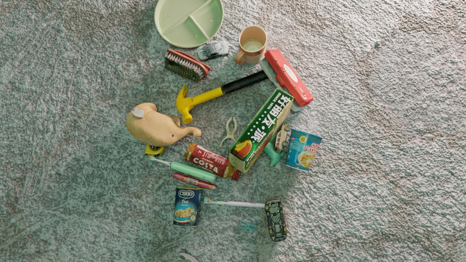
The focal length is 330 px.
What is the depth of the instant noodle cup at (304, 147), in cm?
97.8
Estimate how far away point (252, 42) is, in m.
0.982
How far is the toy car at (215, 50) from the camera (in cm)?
107.0
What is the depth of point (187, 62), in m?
1.021
